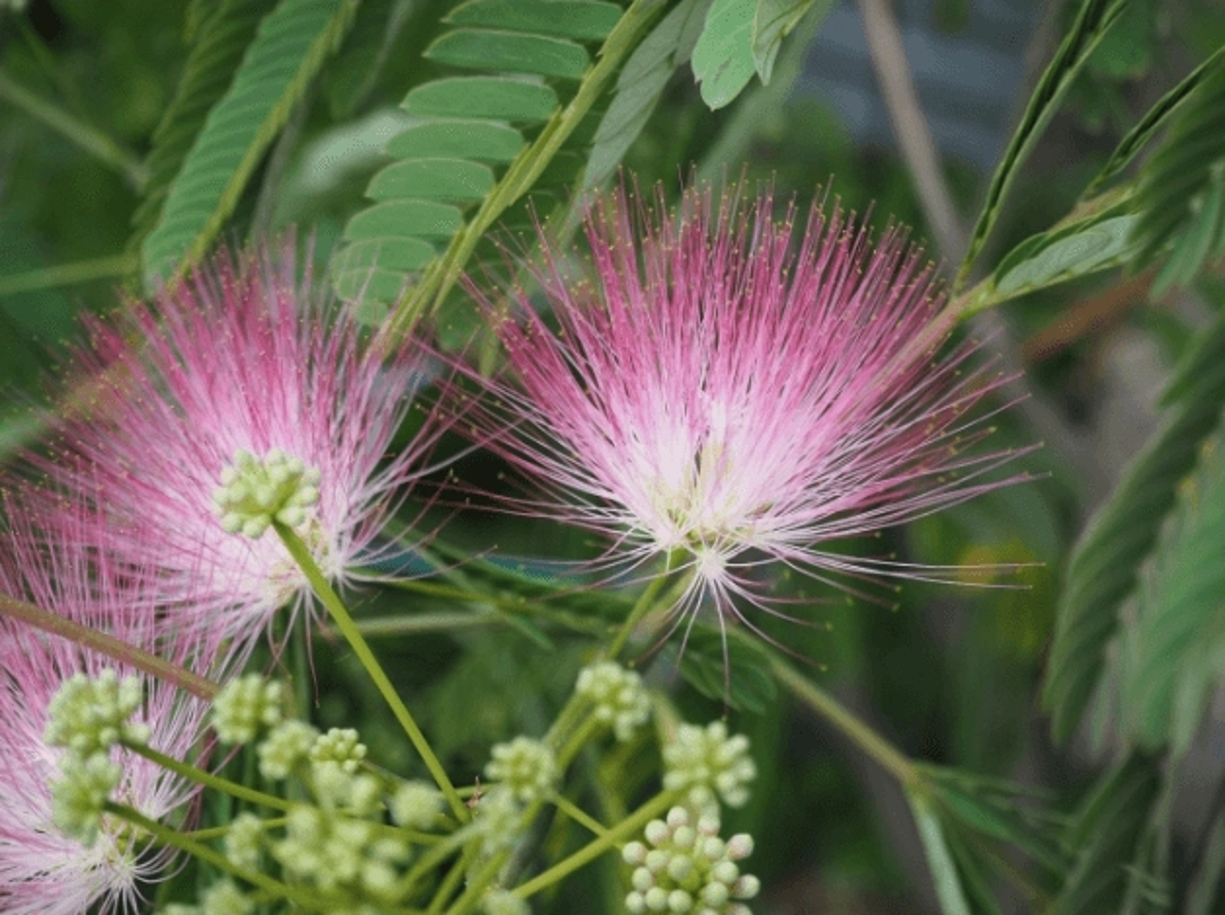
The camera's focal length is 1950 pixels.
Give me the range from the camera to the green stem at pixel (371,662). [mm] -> Around 153 mm.
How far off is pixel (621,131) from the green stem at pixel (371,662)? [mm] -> Around 56 mm.
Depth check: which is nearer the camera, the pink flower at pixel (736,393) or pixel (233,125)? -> The pink flower at pixel (736,393).
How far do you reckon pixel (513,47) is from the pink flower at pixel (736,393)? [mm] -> Around 41 mm.
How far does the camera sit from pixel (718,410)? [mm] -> Around 180 mm.
